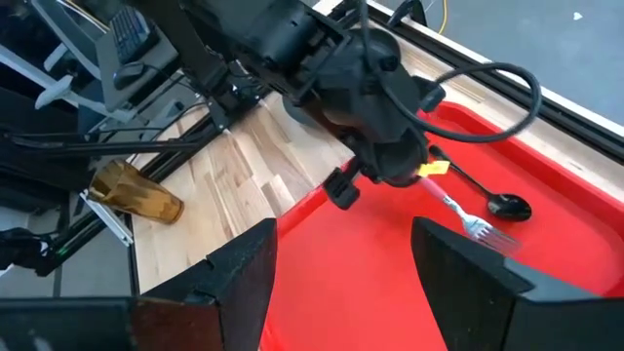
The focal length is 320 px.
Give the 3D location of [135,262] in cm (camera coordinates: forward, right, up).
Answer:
(67.9, -39.4, -18.7)

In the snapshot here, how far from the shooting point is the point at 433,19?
196.7cm

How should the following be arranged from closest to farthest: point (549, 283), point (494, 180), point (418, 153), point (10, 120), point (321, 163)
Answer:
point (549, 283), point (418, 153), point (494, 180), point (321, 163), point (10, 120)

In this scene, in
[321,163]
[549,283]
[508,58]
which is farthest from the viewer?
[508,58]

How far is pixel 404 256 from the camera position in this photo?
438 millimetres

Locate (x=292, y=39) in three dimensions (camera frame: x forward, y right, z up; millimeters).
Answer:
(279, -22, 121)

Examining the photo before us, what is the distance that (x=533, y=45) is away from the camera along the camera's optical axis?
1.56 meters

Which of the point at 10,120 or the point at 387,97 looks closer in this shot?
the point at 387,97

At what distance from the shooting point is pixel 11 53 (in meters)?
2.70

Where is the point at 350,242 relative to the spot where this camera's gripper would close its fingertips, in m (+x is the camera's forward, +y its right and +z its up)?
(0.374, 0.040, -0.082)

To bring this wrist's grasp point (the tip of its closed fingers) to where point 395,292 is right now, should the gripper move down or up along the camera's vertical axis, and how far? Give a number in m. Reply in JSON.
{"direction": "down", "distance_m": 0.137}

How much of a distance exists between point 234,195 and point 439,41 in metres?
0.49

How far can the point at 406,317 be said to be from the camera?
400mm

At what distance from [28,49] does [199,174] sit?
3.35 metres

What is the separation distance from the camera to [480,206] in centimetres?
42.5

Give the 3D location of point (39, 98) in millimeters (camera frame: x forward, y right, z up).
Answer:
(1781, -1582, 440)

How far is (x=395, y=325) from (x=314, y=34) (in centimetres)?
35.4

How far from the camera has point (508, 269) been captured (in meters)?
0.07

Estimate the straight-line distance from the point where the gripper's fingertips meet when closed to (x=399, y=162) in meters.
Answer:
0.22

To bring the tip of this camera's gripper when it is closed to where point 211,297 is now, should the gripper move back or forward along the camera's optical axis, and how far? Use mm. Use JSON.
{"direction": "back", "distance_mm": 52}

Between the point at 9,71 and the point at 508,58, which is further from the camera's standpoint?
the point at 9,71

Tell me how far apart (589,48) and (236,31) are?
70.70 inches

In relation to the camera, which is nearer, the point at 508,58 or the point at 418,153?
the point at 418,153

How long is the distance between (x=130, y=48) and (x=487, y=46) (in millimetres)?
1686

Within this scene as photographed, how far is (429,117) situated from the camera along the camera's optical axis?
0.53 m

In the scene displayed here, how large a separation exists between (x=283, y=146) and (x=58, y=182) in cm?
47.9

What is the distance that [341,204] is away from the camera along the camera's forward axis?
0.39m
